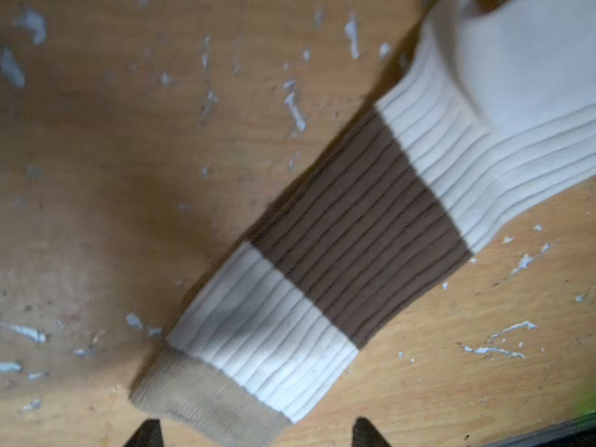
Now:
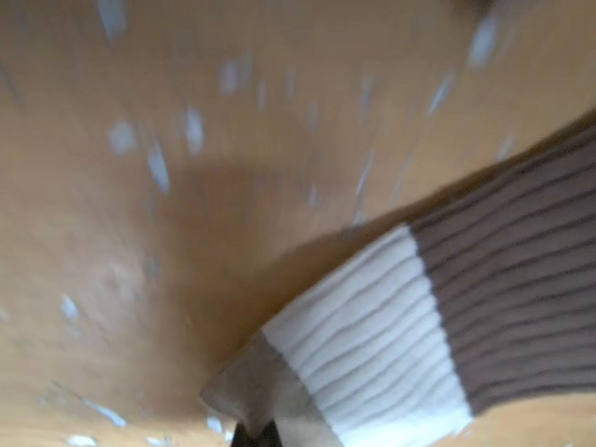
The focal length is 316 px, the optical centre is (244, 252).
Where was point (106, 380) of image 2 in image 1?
[14, 295]
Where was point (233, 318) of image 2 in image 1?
[120, 210]
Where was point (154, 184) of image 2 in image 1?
[7, 85]
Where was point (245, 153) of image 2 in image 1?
[86, 44]
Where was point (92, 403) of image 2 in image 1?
[6, 323]
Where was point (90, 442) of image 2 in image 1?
[16, 366]
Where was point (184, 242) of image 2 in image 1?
[52, 140]
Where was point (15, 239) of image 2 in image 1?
out of view
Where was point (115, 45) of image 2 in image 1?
out of view
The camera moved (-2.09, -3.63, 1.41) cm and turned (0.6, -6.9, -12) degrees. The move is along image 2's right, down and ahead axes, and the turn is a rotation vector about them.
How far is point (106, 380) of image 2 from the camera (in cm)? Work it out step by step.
Same point in image 1: (14, 295)
Lens distortion: small, but non-square pixels can throw off triangulation
Estimated depth: about 9.5 cm
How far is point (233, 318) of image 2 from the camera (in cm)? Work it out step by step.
Same point in image 1: (120, 210)
Lens distortion: small
Corrected for the turn = (120, 210) rotated by (-0.6, 6.9, 12) degrees = (173, 195)
Shift in y = 195 - 318 = -123 px
Pixels from centre = 195 - 252 = -57 px
Depth = (focal length * move down - pixels from centre * move ahead) / shift = (316 * (-3.63) - (-57) * 1.41) / (-123) = (-1147.08 - (-80.37)) / (-123) = -1066.71 / (-123) = 8.7 cm
